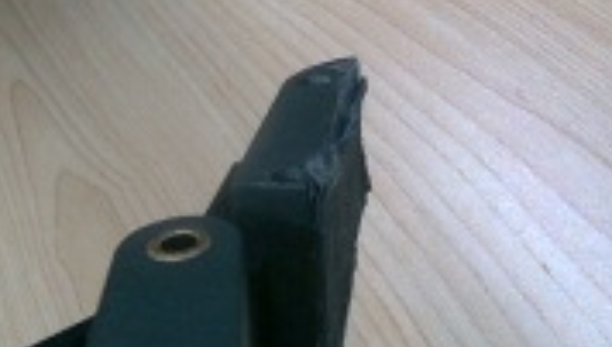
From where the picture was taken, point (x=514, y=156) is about 20.6 cm away.
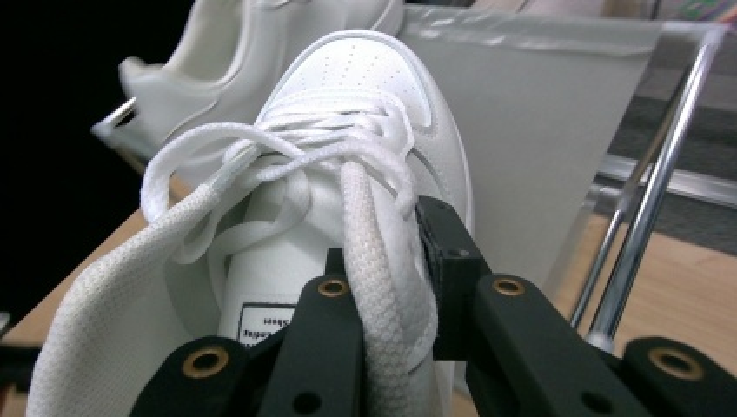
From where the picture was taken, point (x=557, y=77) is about 26.8 cm away.
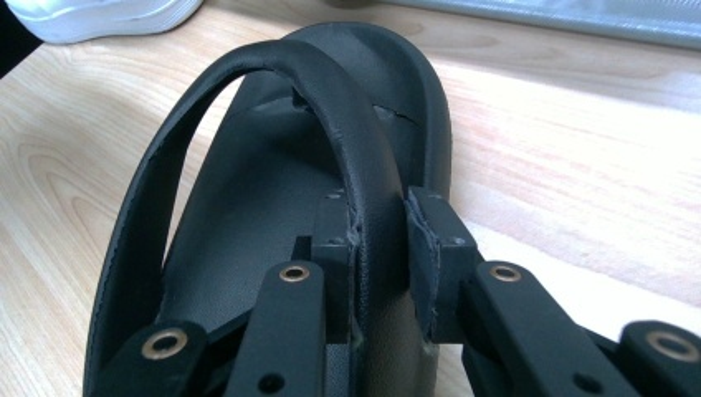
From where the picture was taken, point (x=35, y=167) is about 29.0 cm away.
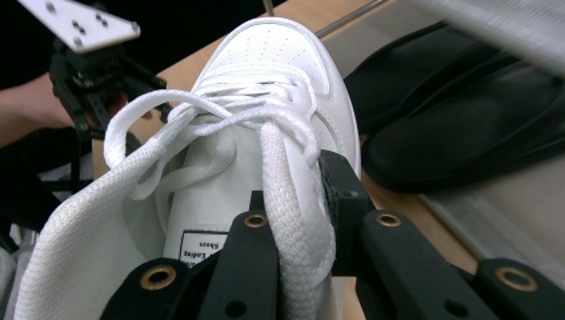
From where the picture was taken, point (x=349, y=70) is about 41.8 cm away.
